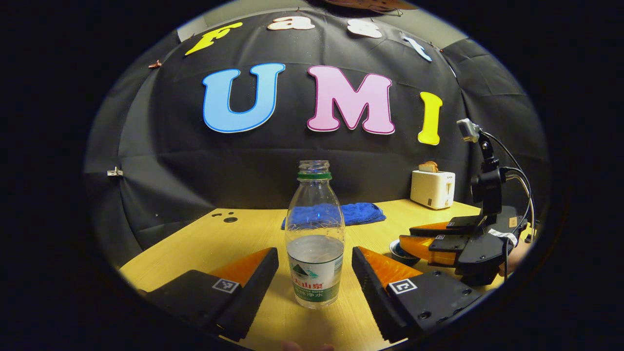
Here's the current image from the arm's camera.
Depth of the point at [234, 187] from the viewer? Roughly 20.9 inches from the viewpoint.
The point at [324, 152] — depth? Somewhere near 20.5 inches.
Along the viewing direction, how far away is the point at [199, 247]? 11.3 inches from the camera.
Tell me the distance between the point at [199, 247] and the point at [237, 187]. I'd say 11.6 inches.
Range to the point at [431, 154]? 22.9 inches or so.
How far is the point at [248, 68] from me, looking through this camera? That's 16.0 inches.
Now find how far the point at [324, 152] is from the point at [375, 95]. 12.8 inches or so.
